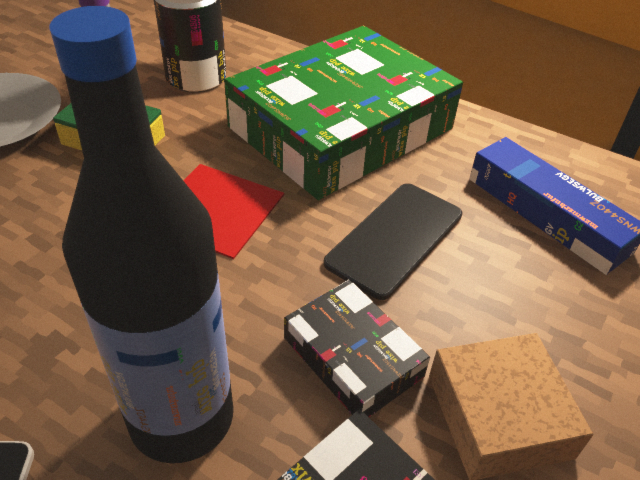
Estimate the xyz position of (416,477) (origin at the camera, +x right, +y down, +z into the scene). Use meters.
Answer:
(0.063, 0.154, 0.410)

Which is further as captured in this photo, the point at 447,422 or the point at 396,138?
the point at 396,138

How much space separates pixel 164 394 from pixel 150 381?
0.052ft

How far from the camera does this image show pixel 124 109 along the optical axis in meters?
0.263

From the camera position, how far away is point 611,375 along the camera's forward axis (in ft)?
1.636

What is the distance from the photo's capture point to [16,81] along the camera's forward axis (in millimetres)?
731

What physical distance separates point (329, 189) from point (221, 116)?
0.179 meters

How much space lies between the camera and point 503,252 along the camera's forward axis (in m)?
0.589

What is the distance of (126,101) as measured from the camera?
26.1 cm

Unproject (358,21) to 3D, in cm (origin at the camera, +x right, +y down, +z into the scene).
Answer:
(17.5, -99.2, 287.3)

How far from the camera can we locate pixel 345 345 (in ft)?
1.555

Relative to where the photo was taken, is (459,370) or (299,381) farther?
(299,381)

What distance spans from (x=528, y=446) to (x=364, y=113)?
35.2 centimetres

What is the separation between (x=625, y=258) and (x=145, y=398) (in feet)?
1.455

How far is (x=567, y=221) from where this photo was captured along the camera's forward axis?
1.908ft

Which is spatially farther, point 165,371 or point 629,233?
point 629,233

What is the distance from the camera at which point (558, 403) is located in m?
0.436
